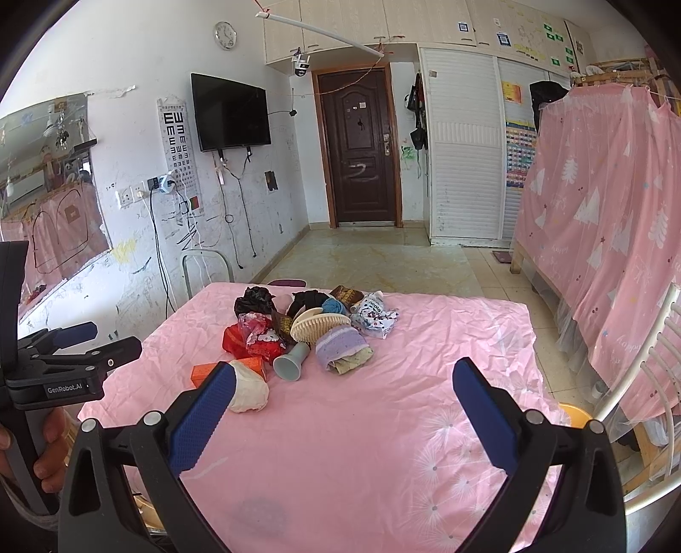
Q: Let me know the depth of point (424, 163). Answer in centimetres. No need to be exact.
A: about 233 cm
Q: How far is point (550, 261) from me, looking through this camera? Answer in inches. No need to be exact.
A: about 50 in
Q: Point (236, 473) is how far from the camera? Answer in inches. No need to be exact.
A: about 7 in
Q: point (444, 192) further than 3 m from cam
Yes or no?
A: no
